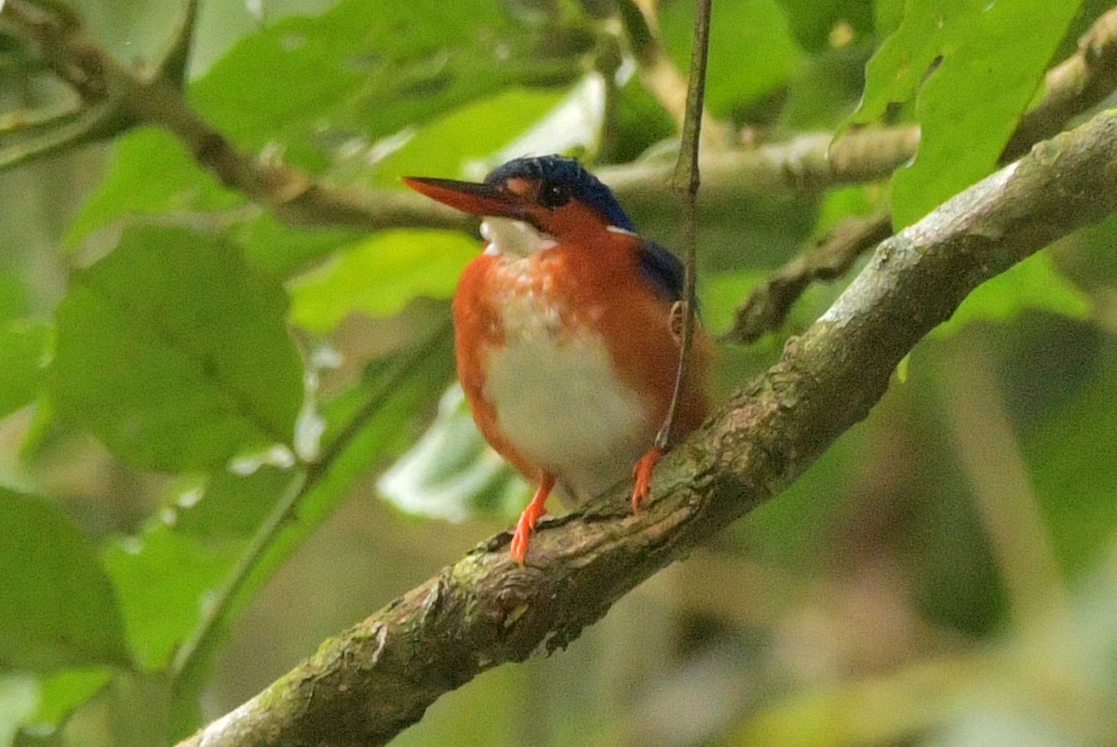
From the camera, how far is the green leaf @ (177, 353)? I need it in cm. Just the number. 39
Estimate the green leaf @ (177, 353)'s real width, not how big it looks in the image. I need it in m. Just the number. 0.05
